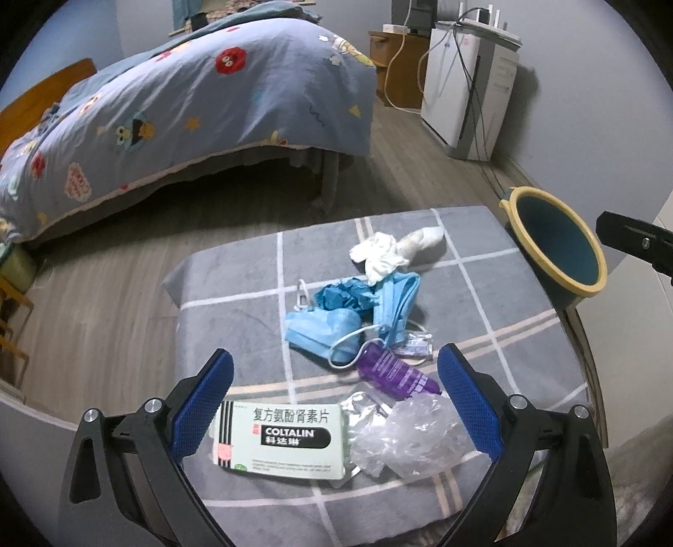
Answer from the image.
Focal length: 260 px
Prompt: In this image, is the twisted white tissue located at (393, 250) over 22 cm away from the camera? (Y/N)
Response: Y

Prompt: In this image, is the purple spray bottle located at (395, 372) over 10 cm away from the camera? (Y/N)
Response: Y

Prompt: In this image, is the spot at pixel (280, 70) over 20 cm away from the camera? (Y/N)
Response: Y

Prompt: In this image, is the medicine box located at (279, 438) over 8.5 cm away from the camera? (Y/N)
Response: Y

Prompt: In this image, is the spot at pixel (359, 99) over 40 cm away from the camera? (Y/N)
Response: Y

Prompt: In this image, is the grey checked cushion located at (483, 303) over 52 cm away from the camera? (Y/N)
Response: N

